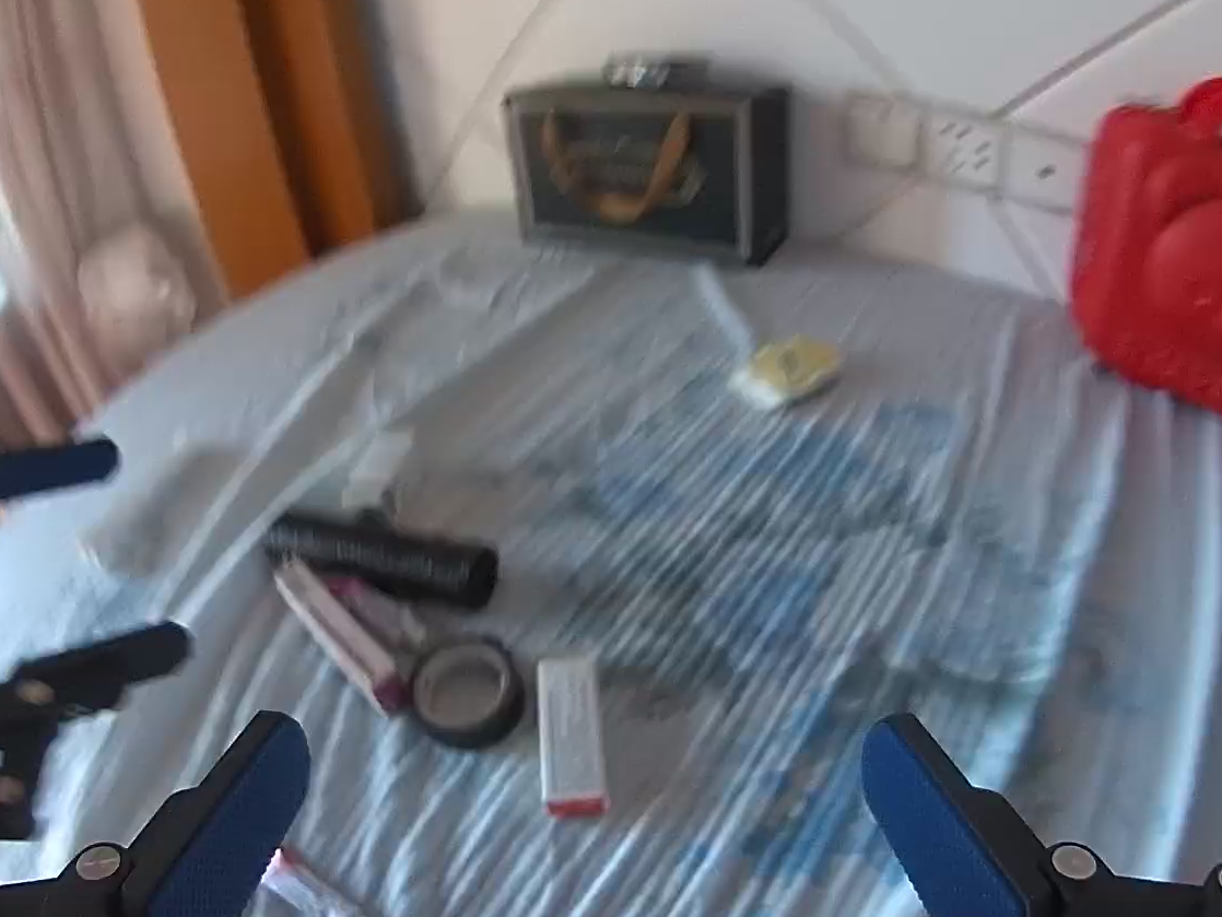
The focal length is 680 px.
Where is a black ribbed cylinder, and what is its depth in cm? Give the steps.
Position in the image: (383, 556)
Edges: (372, 588), (392, 522)
Size in pixels = √((392 − 372)² + (588 − 522)²) = 69 px
Physical size ≈ 3.8 cm
Distance = focal length × physical size ÷ size in pixels = 680 × 3.8 ÷ 69 = 37.4 cm
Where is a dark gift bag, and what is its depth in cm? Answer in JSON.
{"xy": [650, 163], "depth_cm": 57.1}
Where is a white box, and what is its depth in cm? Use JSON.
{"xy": [571, 737], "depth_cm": 27.7}
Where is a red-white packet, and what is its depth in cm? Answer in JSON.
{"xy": [322, 901], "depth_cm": 23.7}
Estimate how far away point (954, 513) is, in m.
0.355
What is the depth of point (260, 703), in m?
0.315
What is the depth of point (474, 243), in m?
0.734
